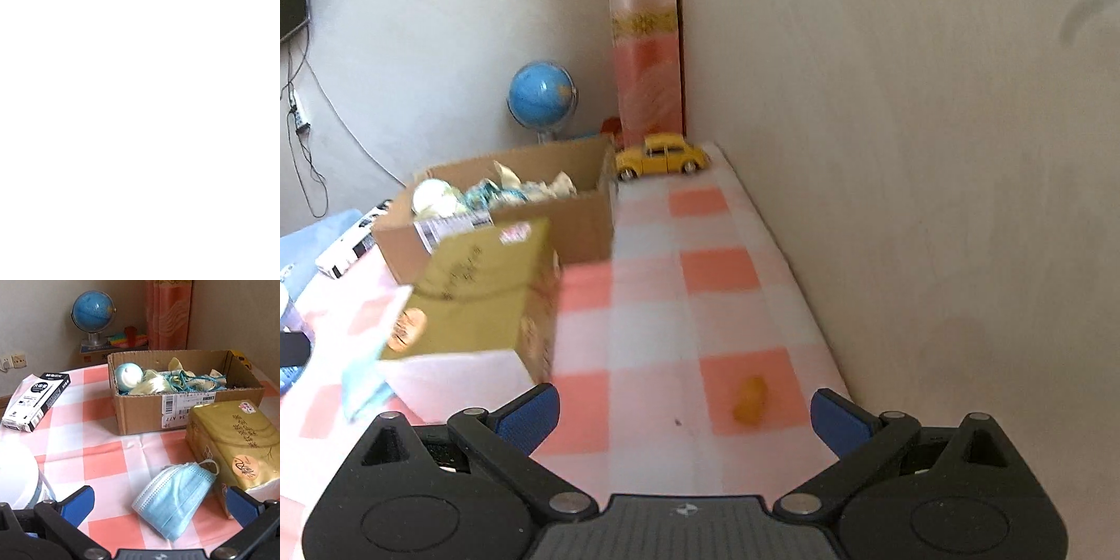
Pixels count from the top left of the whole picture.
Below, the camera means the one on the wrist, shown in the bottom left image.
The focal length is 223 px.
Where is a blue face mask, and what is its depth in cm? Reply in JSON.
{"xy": [174, 501], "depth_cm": 21.2}
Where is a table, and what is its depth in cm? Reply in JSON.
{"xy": [109, 462], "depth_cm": 28.0}
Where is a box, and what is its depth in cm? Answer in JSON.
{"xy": [184, 394], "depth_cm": 28.0}
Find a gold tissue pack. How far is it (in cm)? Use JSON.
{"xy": [245, 441], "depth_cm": 22.9}
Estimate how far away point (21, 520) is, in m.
0.080
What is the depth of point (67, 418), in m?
0.340
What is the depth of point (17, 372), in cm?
110.3
